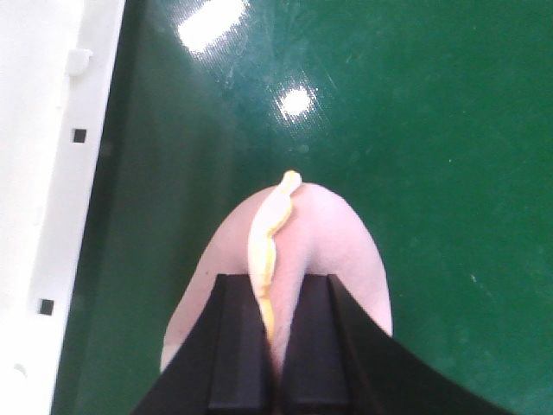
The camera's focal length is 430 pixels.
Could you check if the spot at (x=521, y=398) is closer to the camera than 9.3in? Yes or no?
yes

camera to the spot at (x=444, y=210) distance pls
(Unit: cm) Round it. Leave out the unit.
19

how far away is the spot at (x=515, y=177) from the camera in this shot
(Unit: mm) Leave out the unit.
191

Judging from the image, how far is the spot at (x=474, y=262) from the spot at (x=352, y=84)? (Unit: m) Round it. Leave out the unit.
0.10

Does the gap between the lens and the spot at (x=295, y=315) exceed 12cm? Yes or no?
no

